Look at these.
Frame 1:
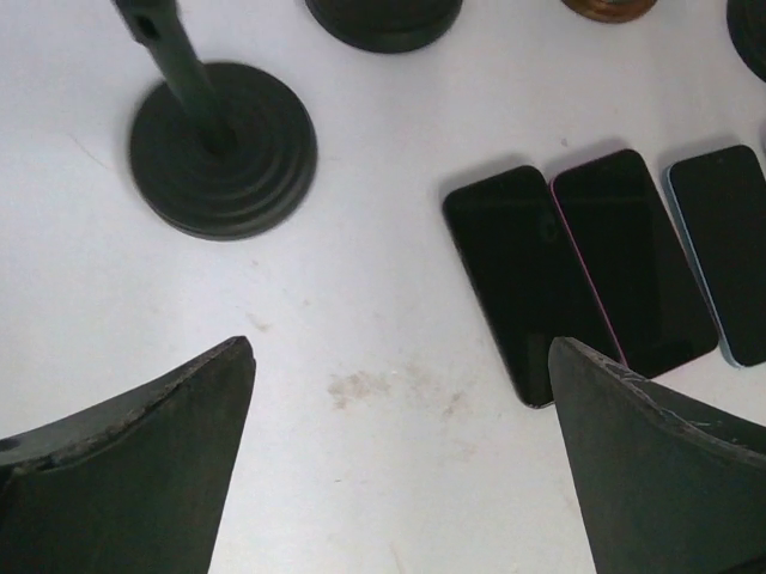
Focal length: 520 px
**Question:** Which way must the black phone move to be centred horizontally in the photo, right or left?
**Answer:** Left.

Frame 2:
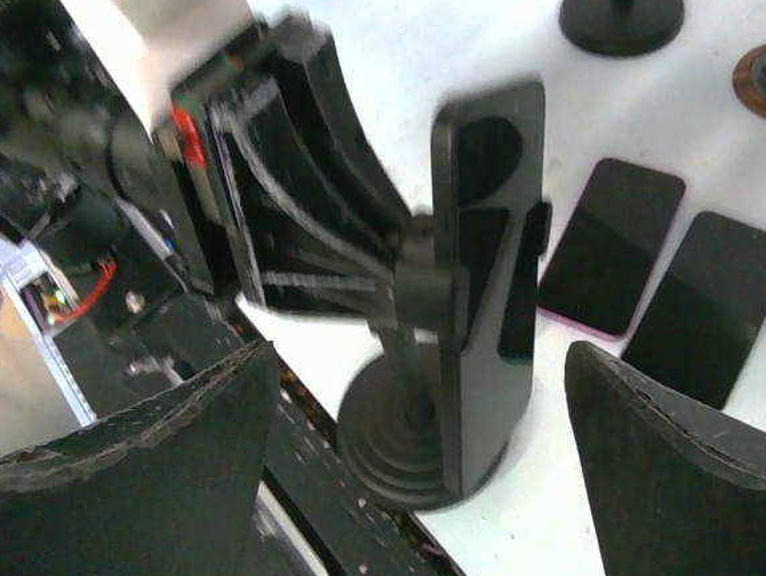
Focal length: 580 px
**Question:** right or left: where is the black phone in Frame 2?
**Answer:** Right.

